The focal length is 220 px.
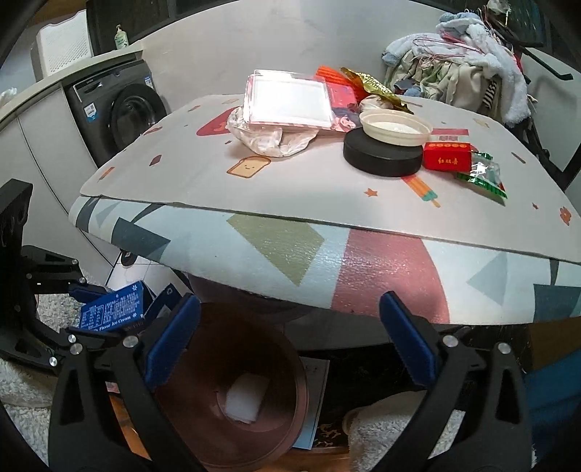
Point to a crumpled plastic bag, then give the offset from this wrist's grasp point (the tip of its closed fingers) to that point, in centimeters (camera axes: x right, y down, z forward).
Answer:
(269,138), offset (-2.6, -14.7, 11.5)

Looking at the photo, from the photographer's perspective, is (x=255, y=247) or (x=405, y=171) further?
(x=405, y=171)

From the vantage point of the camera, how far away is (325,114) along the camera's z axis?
25.7 cm

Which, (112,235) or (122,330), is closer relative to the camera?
(122,330)

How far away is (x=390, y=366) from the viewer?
48.4 centimetres

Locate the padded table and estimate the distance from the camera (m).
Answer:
(363, 188), 0.196 m

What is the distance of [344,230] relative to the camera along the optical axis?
16.8 centimetres

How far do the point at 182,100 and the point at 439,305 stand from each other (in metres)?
1.52

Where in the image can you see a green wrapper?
(485, 176)

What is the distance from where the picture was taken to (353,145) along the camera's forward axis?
0.713 ft

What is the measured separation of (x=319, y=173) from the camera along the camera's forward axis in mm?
221

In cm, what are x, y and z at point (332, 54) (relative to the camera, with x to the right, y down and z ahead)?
(22.2, -95.4, 90.1)

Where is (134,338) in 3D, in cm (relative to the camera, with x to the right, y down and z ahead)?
(-6.2, 4.2, 6.5)

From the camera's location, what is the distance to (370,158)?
7.89 inches

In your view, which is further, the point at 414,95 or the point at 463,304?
the point at 414,95

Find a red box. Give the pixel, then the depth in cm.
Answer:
[447, 155], 18.0 cm

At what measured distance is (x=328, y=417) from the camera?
404 millimetres

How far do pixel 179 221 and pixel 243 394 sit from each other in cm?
36.1

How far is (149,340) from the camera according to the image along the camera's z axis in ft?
0.22

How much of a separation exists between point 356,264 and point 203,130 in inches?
15.00

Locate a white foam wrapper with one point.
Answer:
[245,399]

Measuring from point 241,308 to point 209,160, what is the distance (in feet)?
0.69
